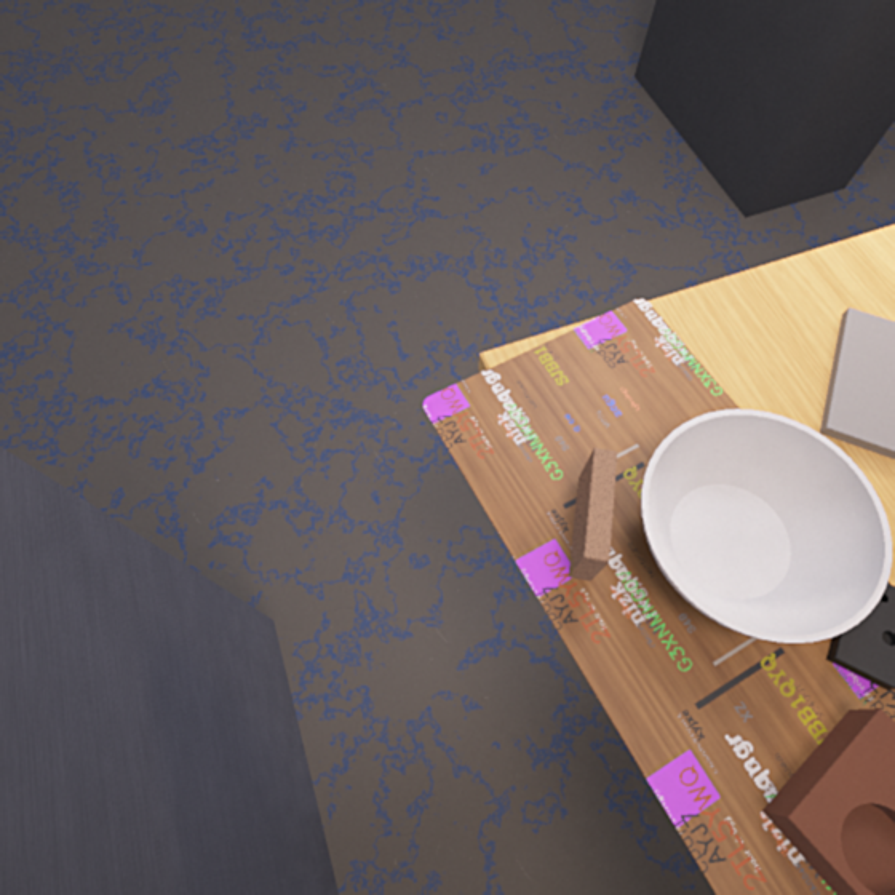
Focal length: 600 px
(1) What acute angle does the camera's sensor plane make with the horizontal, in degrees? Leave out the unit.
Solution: 25
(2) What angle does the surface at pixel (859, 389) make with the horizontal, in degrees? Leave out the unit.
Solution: 0
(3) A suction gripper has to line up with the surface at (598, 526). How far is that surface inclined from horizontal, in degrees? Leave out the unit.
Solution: 0
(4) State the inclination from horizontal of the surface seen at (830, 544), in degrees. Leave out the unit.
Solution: 54
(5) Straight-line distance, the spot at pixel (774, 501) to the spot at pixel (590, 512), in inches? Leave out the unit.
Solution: 6
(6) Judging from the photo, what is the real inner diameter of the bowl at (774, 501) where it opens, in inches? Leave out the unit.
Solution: 6
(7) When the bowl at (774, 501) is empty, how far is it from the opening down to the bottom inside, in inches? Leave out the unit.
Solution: 2
